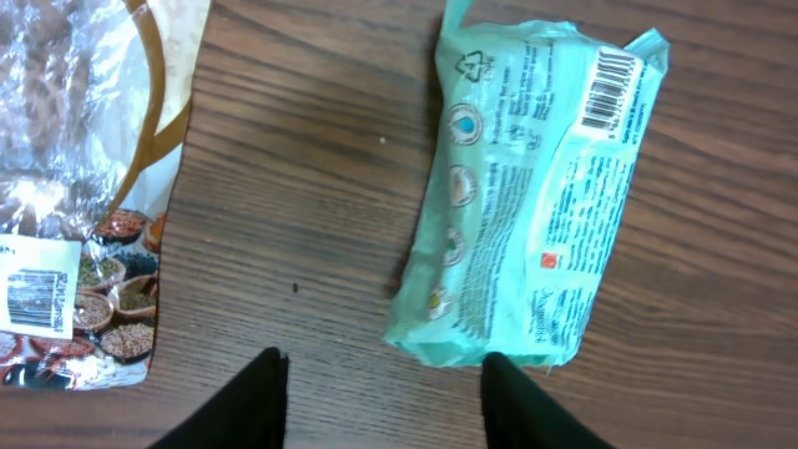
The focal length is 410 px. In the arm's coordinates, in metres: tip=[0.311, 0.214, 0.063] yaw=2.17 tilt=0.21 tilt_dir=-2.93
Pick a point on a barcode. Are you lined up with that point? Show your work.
Barcode: pixel (38, 286)
Spot straight below the gripper: (382, 268)
Gap right in the picture ≈ -0.116 m
Gap up in the picture ≈ 0.004 m
Picture right, in the arm's axes = (cos(yaw), sin(yaw)) = (cos(2.17), sin(2.17)) = (-0.564, 0.826)
Picture up, in the arm's axes = (-sin(yaw), cos(yaw)) = (-0.826, -0.564)
Move = gap right × picture right + gap up × picture up = -0.116 × (-0.564, 0.826) + 0.004 × (-0.826, -0.564) = (0.062, -0.098) m
New position = tip + move = (0.311, 0.214) + (0.062, -0.098) = (0.373, 0.116) m
Distance to move = √(0.062² + (-0.098)²) = 0.116 m
Lined up (within 0.02 m)? 0.116 ≥ 0.02, so no
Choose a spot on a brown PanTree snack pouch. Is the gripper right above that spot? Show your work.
Brown PanTree snack pouch: pixel (97, 55)
Spot straight below the gripper: (382, 268)
Gap right in the picture ≈ -0.090 m
Gap up in the picture ≈ 0.078 m
Picture right, in the arm's axes = (cos(yaw), sin(yaw)) = (cos(2.17), sin(2.17)) = (-0.564, 0.826)
Picture up, in the arm's axes = (-sin(yaw), cos(yaw)) = (-0.826, -0.564)
Move = gap right × picture right + gap up × picture up = -0.090 × (-0.564, 0.826) + 0.078 × (-0.826, -0.564) = (-0.014, -0.118) m
New position = tip + move = (0.311, 0.214) + (-0.014, -0.118) = (0.297, 0.096) m
Distance to move = √((-0.014)² + (-0.118)²) = 0.119 m
Lined up (within 0.02 m)? 0.119 ≥ 0.02, so no
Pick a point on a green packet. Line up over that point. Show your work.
Green packet: pixel (550, 92)
Spot straight below the gripper: (382, 268)
Gap right in the picture ≈ 0.050 m
Gap up in the picture ≈ 0.066 m
Picture right, in the arm's axes = (cos(yaw), sin(yaw)) = (cos(2.17), sin(2.17)) = (-0.564, 0.826)
Picture up, in the arm's axes = (-sin(yaw), cos(yaw)) = (-0.826, -0.564)
Move = gap right × picture right + gap up × picture up = 0.050 × (-0.564, 0.826) + 0.066 × (-0.826, -0.564) = (-0.083, 0.004) m
New position = tip + move = (0.311, 0.214) + (-0.083, 0.004) = (0.228, 0.218) m
Distance to move = √((-0.083)² + 0.004²) = 0.083 m
Already lined up (within 0.02 m)? 0.083 ≥ 0.02, so no
